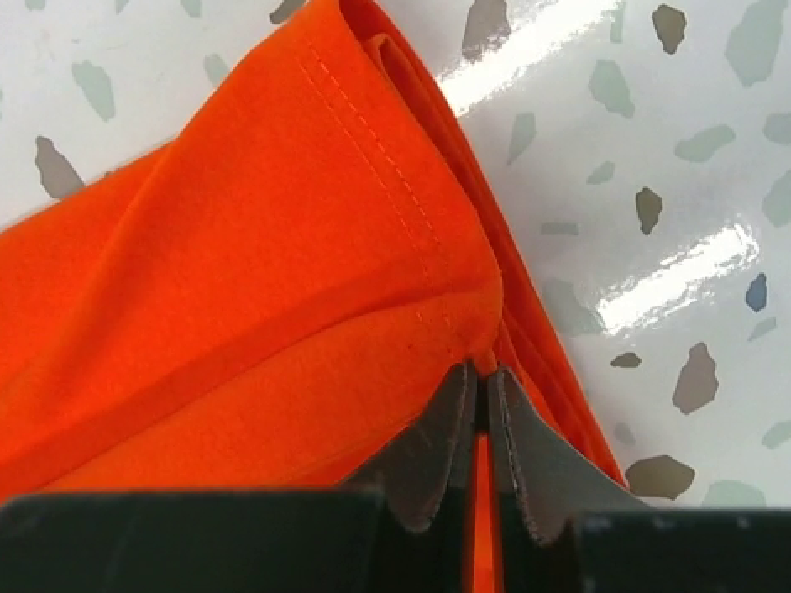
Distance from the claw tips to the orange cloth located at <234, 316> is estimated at 3 inches.
